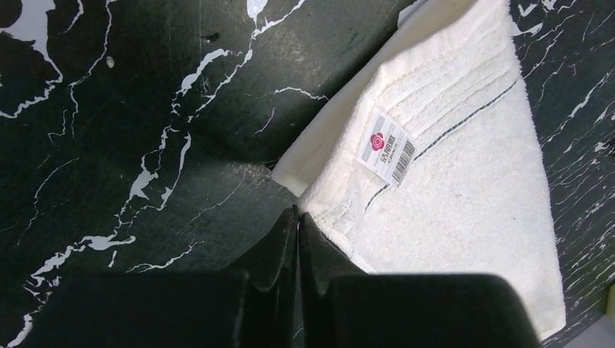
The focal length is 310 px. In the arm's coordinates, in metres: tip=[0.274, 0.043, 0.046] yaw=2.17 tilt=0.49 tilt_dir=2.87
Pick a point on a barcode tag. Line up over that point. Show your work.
Barcode tag: at (387, 150)
Going straight down, the gripper lands at: (280, 187)
Error right in the image ≈ 0.063 m
Error up in the image ≈ 0.014 m
Image right, in the arm's axes = (cos(yaw), sin(yaw)) = (cos(2.17), sin(2.17)) = (-0.564, 0.826)
Image up, in the arm's axes = (-sin(yaw), cos(yaw)) = (-0.826, -0.564)
Move = error right · image right + error up · image up = 0.063 · (-0.564, 0.826) + 0.014 · (-0.826, -0.564) = (-0.047, 0.044) m
Target = tip + move = (0.274, 0.043) + (-0.047, 0.044) = (0.227, 0.087) m
Distance to move = √((-0.047)² + 0.044²) = 0.064 m
Already lined up (within 0.02 m)? 0.064 ≥ 0.02, so no
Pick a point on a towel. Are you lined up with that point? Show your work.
Towel: at (439, 209)
Going straight down, the gripper lands at: (280, 187)
Error right in the image ≈ 0.124 m
Error up in the image ≈ -0.052 m
Image right, in the arm's axes = (cos(yaw), sin(yaw)) = (cos(2.17), sin(2.17)) = (-0.564, 0.826)
Image up, in the arm's axes = (-sin(yaw), cos(yaw)) = (-0.826, -0.564)
Move = error right · image right + error up · image up = 0.124 · (-0.564, 0.826) + (-0.052) · (-0.826, -0.564) = (-0.027, 0.132) m
Target = tip + move = (0.274, 0.043) + (-0.027, 0.132) = (0.247, 0.175) m
Distance to move = √((-0.027)² + 0.132²) = 0.135 m
Lined up (within 0.02 m)? 0.135 ≥ 0.02, so no
